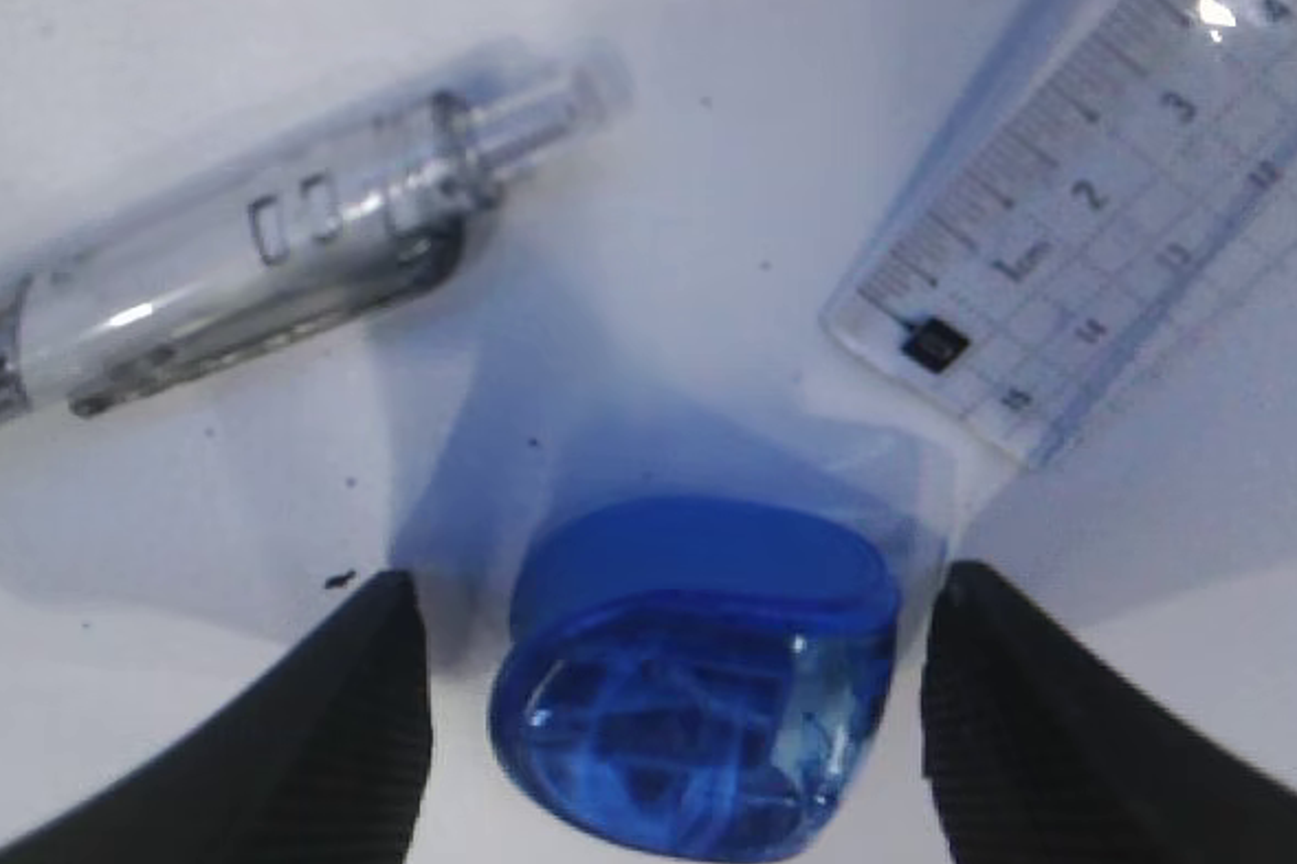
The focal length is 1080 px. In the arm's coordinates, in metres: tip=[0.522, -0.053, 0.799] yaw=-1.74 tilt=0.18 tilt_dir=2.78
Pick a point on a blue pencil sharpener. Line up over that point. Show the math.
Blue pencil sharpener: at (689, 702)
Where the gripper would land: (671, 597)
Gap right in the image ≈ 0.002 m
Gap up in the image ≈ 0.002 m
Image right, in the arm's axes = (cos(yaw), sin(yaw)) = (cos(-1.74), sin(-1.74)) = (-0.168, -0.986)
Image up, in the arm's axes = (-sin(yaw), cos(yaw)) = (0.986, -0.168)
Move = gap right · image right + gap up · image up = 0.002 · (-0.168, -0.986) + 0.002 · (0.986, -0.168) = (0.002, -0.002) m
Goal = tip + move = (0.522, -0.053) + (0.002, -0.002) = (0.524, -0.055) m
Length of the move = √(0.002² + (-0.002)²) = 0.003 m
Already lined up (within 0.02 m)? 0.003 < 0.02, so yes
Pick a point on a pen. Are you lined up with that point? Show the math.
Pen: at (284, 271)
Where the gripper would land: (671, 597)
Gap right in the image ≈ -0.034 m
Gap up in the image ≈ 0.043 m
Image right, in the arm's axes = (cos(yaw), sin(yaw)) = (cos(-1.74), sin(-1.74)) = (-0.168, -0.986)
Image up, in the arm's axes = (-sin(yaw), cos(yaw)) = (0.986, -0.168)
Move = gap right · image right + gap up · image up = -0.034 · (-0.168, -0.986) + 0.043 · (0.986, -0.168) = (0.048, 0.026) m
Goal = tip + move = (0.522, -0.053) + (0.048, 0.026) = (0.570, -0.027) m
Length of the move = √(0.048² + 0.026²) = 0.055 m
Lined up (within 0.02 m)? 0.055 ≥ 0.02, so no
